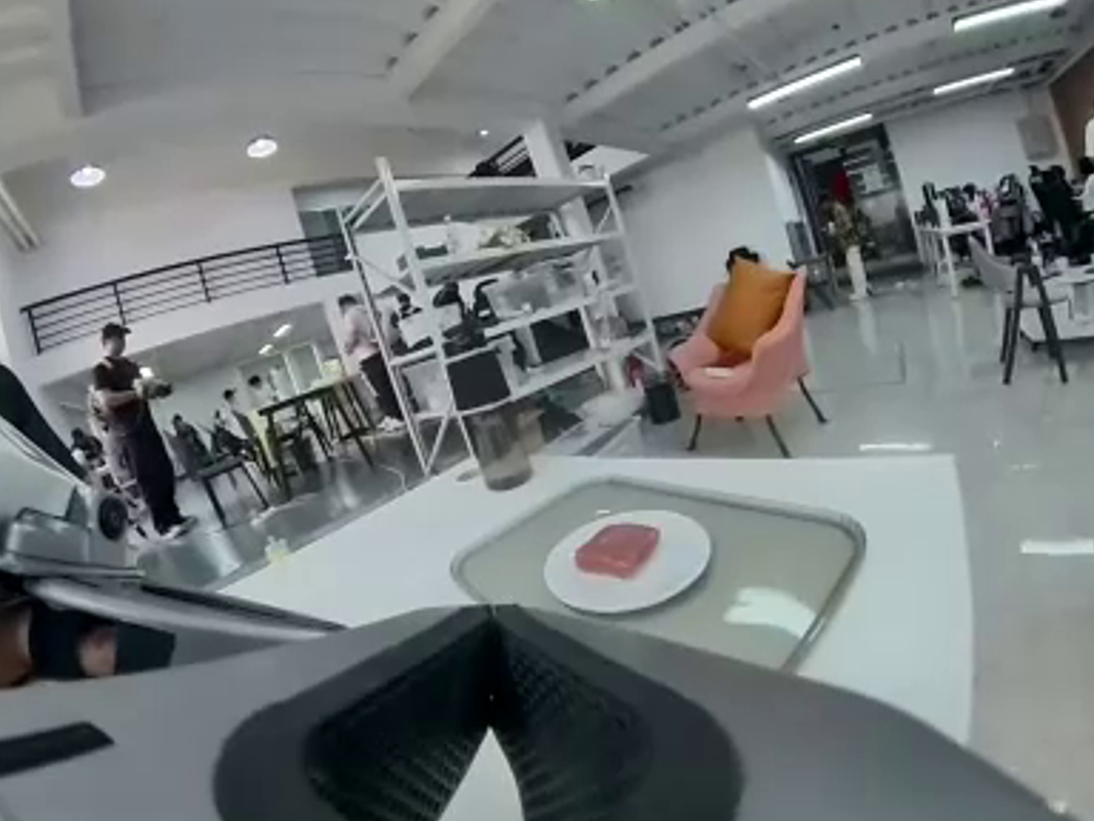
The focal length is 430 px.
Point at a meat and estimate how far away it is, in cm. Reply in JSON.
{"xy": [611, 551], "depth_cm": 36.6}
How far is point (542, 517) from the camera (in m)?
0.537
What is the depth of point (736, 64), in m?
3.393
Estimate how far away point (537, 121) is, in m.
3.488
